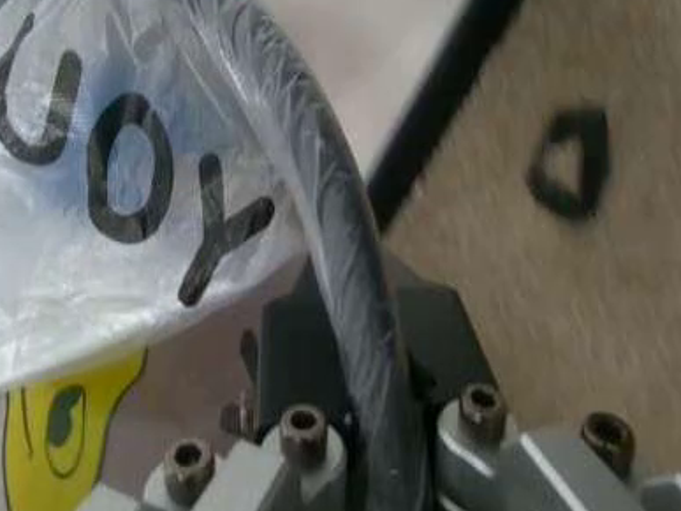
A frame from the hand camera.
What is the true 3D distance from the spot at pixel (x=326, y=471) to the spot at pixel (x=336, y=55)?
about 39.7 cm
The spot at pixel (x=335, y=66) — depth?
about 45.9 cm
What's the camera's distance to the spot at pixel (x=345, y=88)?
about 47.6 cm
